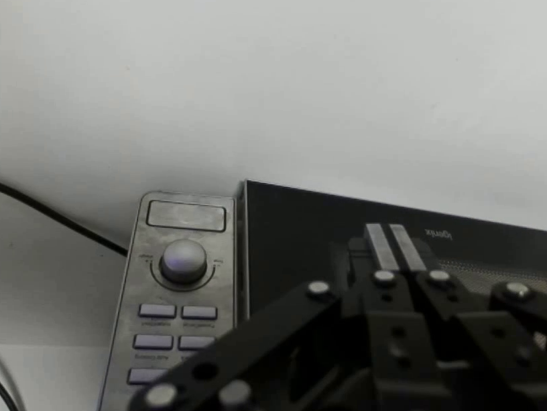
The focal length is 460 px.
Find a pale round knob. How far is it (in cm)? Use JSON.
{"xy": [184, 256], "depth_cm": 32.2}
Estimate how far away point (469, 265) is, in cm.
39.4
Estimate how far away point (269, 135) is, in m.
0.365
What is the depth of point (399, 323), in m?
0.099
